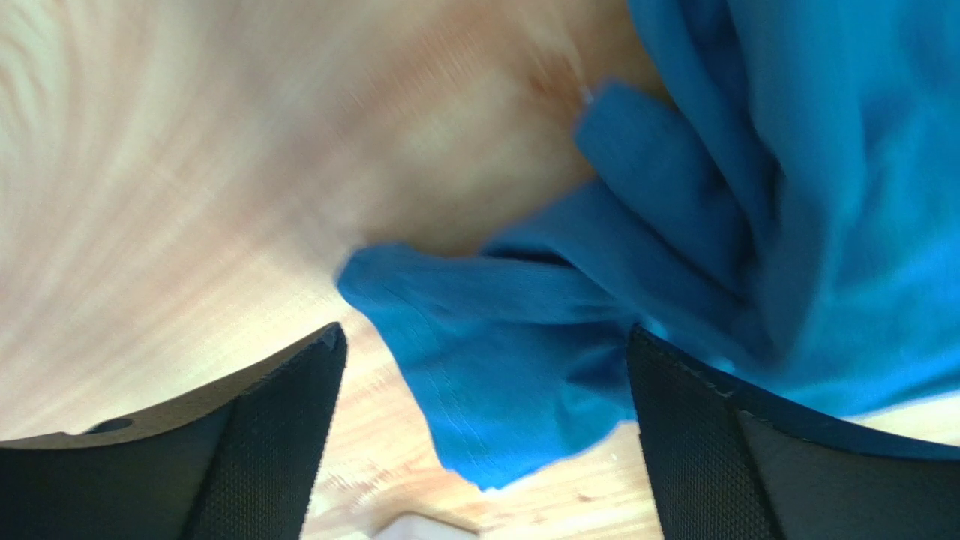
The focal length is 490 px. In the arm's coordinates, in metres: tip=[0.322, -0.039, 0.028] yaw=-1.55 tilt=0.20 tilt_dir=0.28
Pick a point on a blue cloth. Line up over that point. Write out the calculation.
Blue cloth: at (758, 235)
Going straight down, the gripper lands at: (485, 322)
Error right in the image ≈ 0.070 m
Error up in the image ≈ 0.039 m
Image right, in the arm's axes = (cos(yaw), sin(yaw)) = (cos(-1.55), sin(-1.55)) = (0.021, -1.000)
Image up, in the arm's axes = (-sin(yaw), cos(yaw)) = (1.000, 0.021)
Move = error right × image right + error up × image up = 0.070 × (0.021, -1.000) + 0.039 × (1.000, 0.021) = (0.040, -0.069) m
Target = tip + move = (0.322, -0.039) + (0.040, -0.069) = (0.362, -0.108) m
Length of the move = √(0.040² + (-0.069)²) = 0.080 m
Lined up already (within 0.02 m)? 0.080 ≥ 0.02, so no
